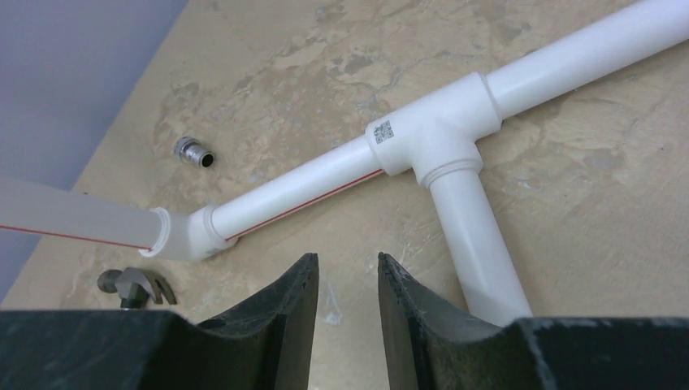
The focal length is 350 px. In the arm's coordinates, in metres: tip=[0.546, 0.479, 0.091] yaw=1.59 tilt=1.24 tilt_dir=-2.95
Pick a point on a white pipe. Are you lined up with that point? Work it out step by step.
White pipe: pixel (647, 28)
Where the gripper would land, going straight down: (396, 282)
Gap right in the picture ≈ 0.135 m
Gap up in the picture ≈ 0.097 m
Picture right, in the arm's axes = (cos(yaw), sin(yaw)) = (cos(1.59), sin(1.59)) = (-0.019, 1.000)
Picture up, in the arm's axes = (-sin(yaw), cos(yaw)) = (-1.000, -0.019)
Move = gap right × picture right + gap up × picture up = 0.135 × (-0.019, 1.000) + 0.097 × (-1.000, -0.019) = (-0.100, 0.133) m
New position = tip + move = (0.546, 0.479) + (-0.100, 0.133) = (0.446, 0.612) m
Length of the move = √((-0.100)² + 0.133²) = 0.166 m
Lined up (within 0.02 m)? 0.166 ≥ 0.02, so no
